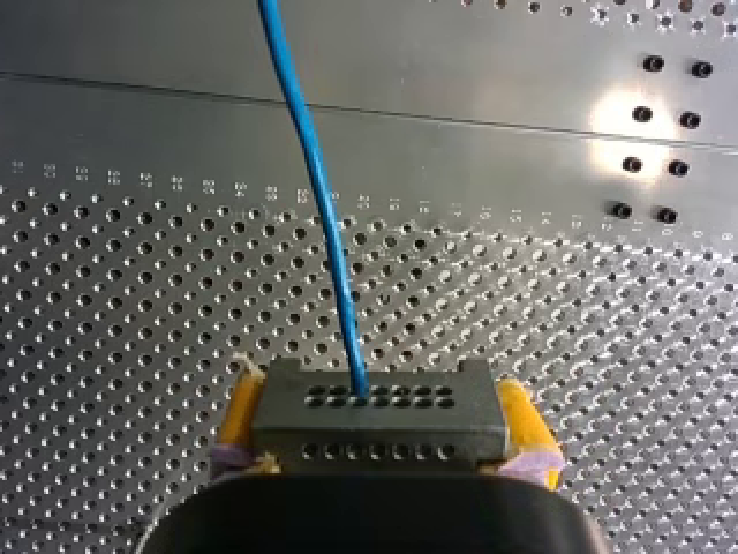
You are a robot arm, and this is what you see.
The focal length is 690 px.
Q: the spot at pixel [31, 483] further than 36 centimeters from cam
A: yes
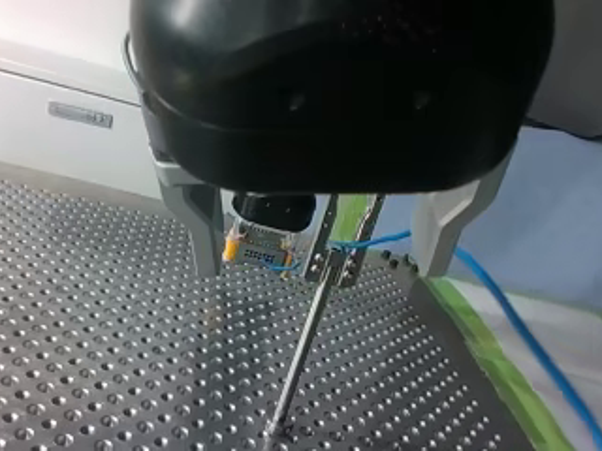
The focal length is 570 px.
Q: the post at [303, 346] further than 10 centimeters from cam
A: yes
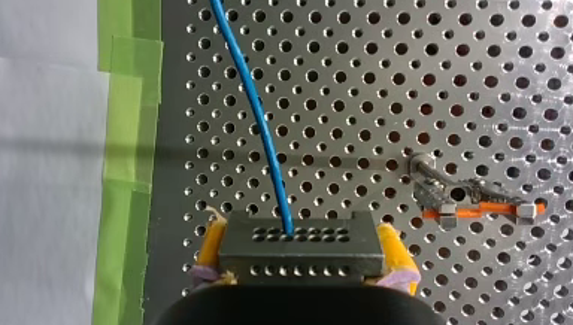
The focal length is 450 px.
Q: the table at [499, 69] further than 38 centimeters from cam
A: no
